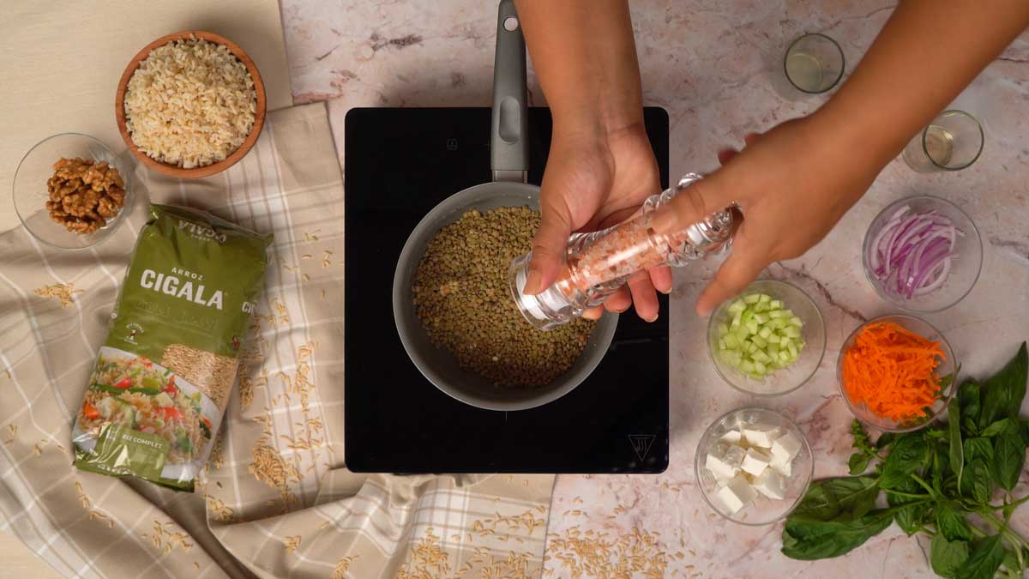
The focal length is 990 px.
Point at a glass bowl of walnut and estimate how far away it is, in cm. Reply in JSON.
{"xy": [72, 190], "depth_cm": 79.9}
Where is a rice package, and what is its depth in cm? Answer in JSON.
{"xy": [171, 349], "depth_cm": 78.5}
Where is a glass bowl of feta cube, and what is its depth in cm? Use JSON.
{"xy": [753, 466], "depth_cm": 78.1}
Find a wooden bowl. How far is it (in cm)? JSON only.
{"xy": [207, 167], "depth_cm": 78.6}
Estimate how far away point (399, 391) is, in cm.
77.7
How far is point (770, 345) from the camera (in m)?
0.791
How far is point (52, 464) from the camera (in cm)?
81.2
